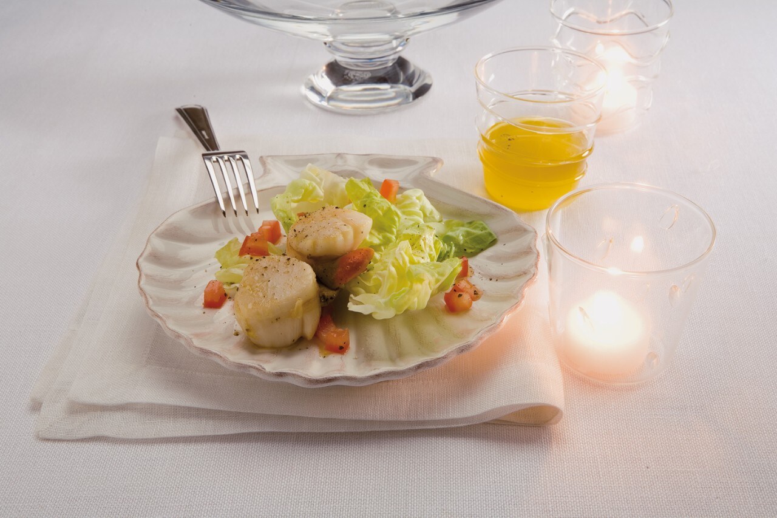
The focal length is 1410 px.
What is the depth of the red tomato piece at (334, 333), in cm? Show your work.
Edges: (326, 311), (326, 351)
Physical size ≈ 2.0 cm
Size in pixels = 351 − 311 = 40 px
Depth = focal length × physical size ÷ size in pixels = 1410 × 2.0 ÷ 40 = 70.5 cm
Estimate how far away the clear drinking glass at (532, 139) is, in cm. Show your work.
Edges: (540, 47), (540, 210)
Physical size ≈ 9.6 cm
Size in pixels = 210 − 47 = 163 px
Depth = focal length × physical size ÷ size in pixels = 1410 × 9.6 ÷ 163 = 83.0 cm
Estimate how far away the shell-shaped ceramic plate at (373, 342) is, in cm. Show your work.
Edges: (137, 270), (537, 270)
Physical size ≈ 20.9 cm
Size in pixels = 537 − 137 = 400 px
Depth = focal length × physical size ÷ size in pixels = 1410 × 20.9 ÷ 400 = 73.7 cm
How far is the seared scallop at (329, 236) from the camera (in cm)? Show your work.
Edges: (287, 234), (369, 234)
Physical size ≈ 4.3 cm
Size in pixels = 369 − 287 = 82 px
Depth = focal length × physical size ÷ size in pixels = 1410 × 4.3 ÷ 82 = 73.9 cm
